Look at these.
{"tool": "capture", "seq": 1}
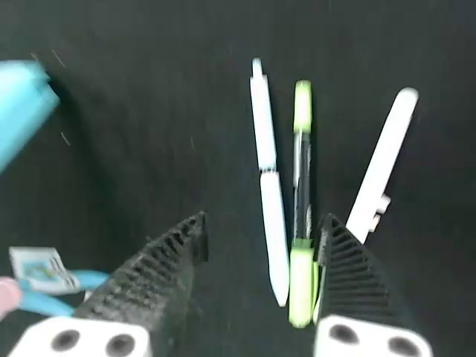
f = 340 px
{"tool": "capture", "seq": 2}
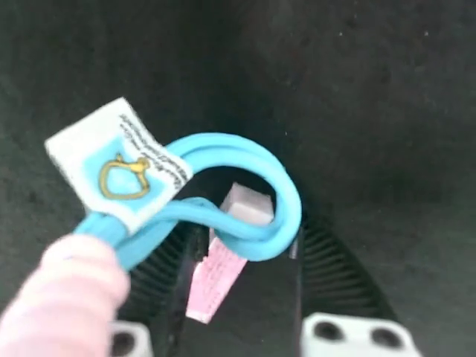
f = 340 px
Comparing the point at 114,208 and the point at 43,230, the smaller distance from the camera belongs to the point at 114,208.
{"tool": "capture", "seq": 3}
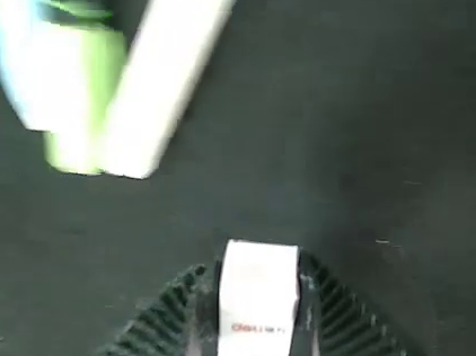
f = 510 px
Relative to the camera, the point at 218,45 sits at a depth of 0.130 metres.
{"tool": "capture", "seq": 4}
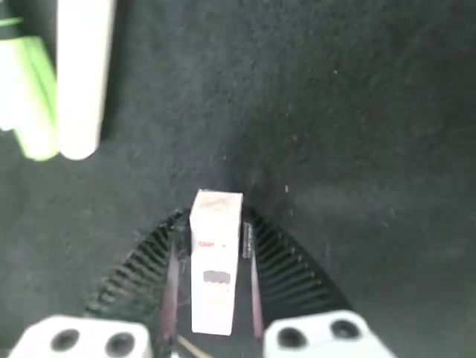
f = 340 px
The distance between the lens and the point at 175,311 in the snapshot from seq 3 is 0.108 metres.
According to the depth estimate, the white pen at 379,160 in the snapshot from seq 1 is 0.191 metres from the camera.
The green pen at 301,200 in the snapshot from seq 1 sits 0.195 metres from the camera.
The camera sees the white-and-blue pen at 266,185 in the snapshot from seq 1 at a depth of 0.195 metres.
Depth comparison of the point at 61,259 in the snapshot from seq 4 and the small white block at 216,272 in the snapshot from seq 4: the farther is the point at 61,259 in the snapshot from seq 4.
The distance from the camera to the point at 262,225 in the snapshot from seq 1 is 0.202 metres.
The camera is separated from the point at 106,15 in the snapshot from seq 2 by 0.103 metres.
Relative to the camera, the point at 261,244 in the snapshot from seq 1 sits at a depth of 0.201 metres.
